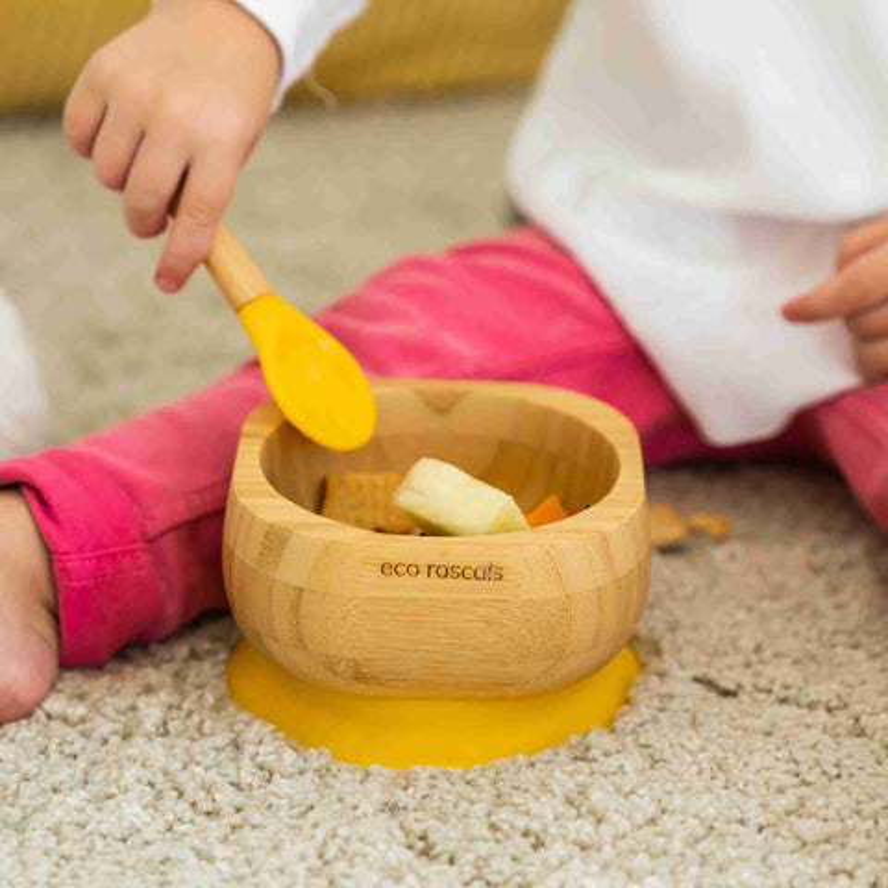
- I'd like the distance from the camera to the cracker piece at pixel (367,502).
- 58.8 cm
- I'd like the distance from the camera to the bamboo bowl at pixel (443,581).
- 51.0 cm
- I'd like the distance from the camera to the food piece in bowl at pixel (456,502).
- 53.7 cm
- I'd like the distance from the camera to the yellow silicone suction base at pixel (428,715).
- 53.8 cm
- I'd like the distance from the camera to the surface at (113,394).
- 78.8 cm
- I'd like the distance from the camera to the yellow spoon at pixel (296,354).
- 59.6 cm
